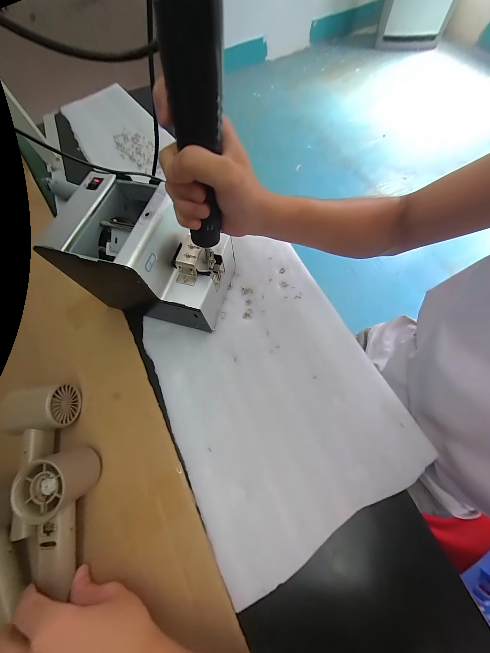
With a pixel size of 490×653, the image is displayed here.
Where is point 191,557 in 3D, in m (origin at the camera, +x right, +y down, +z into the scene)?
(-0.058, 0.247, 0.247)

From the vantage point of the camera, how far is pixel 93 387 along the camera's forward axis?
0.33 metres

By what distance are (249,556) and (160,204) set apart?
1.292ft

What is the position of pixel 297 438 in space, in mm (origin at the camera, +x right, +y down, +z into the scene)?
(66, 141, 292)

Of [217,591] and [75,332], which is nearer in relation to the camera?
[217,591]

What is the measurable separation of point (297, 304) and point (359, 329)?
311 mm

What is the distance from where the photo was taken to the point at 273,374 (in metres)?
0.32

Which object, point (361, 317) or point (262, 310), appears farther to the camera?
point (361, 317)

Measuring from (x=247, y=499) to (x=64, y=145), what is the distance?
839 mm

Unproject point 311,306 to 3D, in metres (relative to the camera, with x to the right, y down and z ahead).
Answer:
(0.101, -0.030, 0.354)

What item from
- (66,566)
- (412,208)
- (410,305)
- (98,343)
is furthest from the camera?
(410,305)

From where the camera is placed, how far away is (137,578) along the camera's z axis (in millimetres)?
236

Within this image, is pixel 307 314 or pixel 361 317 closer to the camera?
pixel 307 314

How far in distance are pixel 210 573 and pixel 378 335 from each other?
0.44 m

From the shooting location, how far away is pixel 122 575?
9.36 inches

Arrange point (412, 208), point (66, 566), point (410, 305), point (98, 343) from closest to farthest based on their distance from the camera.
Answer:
point (66, 566)
point (412, 208)
point (98, 343)
point (410, 305)

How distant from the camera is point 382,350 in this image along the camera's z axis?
0.43m

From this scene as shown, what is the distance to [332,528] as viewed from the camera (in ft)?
0.82

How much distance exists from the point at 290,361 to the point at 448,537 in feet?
2.12

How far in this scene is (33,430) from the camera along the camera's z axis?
0.885 ft

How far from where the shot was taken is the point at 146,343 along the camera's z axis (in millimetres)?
349

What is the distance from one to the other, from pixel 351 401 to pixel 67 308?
44.3cm

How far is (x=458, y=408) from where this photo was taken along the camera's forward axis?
0.829ft
